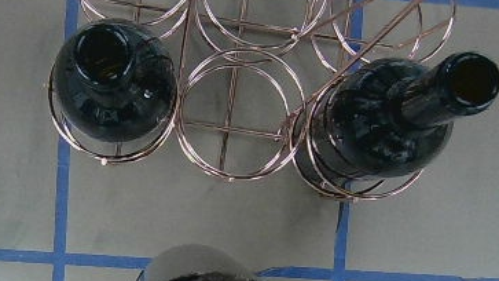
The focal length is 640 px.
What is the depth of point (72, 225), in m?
0.530
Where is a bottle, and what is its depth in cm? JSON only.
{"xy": [114, 68], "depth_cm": 27.4}
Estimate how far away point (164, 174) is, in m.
0.530
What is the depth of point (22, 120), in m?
0.523
